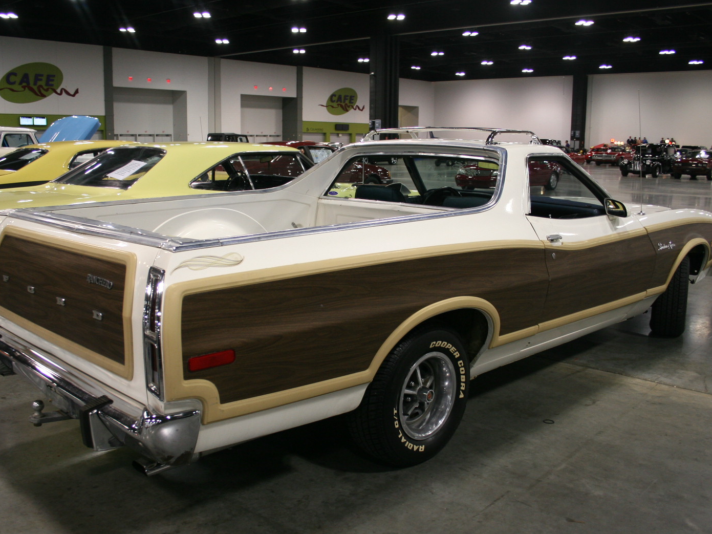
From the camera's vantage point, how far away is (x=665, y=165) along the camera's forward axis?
31.5 meters

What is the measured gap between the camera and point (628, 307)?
442 cm

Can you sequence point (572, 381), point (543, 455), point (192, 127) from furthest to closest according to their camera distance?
point (192, 127) > point (572, 381) > point (543, 455)

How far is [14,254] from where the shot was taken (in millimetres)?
2805

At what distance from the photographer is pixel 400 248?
2725 millimetres

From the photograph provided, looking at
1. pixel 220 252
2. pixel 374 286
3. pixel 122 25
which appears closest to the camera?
pixel 220 252

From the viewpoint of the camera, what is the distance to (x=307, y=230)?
2503 millimetres

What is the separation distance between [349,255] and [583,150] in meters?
39.2

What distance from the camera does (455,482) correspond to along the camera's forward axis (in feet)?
9.71

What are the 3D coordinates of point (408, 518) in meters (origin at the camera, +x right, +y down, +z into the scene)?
(0.22, 1.07, 2.65)

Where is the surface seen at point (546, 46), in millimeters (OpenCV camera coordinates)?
(9522, -11018, 31179)

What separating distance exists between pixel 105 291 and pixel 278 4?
1920cm

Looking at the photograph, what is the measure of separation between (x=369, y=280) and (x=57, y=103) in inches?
1052

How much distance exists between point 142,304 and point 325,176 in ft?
8.50

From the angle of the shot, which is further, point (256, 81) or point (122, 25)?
point (256, 81)

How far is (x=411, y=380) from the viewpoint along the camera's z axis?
119 inches

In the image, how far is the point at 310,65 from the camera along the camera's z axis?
1427 inches

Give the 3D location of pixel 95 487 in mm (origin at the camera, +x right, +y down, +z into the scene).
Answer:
(-1221, 1033, 2872)

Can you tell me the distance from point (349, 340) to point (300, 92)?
34.9 m

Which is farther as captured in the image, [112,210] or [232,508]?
[112,210]

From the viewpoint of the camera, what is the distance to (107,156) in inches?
273

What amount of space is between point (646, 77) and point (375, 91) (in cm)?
2514

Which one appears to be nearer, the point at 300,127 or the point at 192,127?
the point at 192,127
